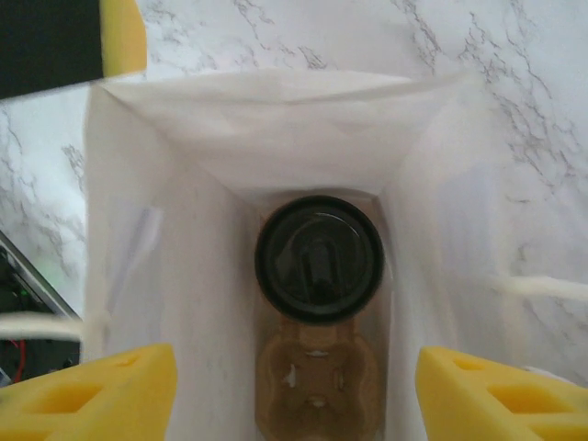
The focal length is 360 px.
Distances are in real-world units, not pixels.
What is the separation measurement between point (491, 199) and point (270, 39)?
0.288 meters

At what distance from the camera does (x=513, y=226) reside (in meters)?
0.353

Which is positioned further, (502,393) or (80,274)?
(80,274)

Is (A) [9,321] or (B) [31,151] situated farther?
(B) [31,151]

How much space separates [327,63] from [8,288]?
40.8cm

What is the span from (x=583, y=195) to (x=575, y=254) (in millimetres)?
60

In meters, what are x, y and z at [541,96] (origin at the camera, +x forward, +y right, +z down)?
(0.366, 0.252, -0.130)

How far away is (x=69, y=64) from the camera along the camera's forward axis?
0.090m

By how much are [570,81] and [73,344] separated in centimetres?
57.4

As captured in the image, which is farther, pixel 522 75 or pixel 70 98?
pixel 70 98

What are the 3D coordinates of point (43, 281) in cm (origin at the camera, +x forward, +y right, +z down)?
(38.6, -26.9, 6.3)

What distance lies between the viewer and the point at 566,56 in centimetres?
36.9

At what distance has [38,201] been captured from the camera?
397 mm

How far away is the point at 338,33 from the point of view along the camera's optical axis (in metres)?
0.392

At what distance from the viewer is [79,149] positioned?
40.1 cm

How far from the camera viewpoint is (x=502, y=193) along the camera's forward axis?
14.07 inches

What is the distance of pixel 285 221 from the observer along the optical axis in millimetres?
239
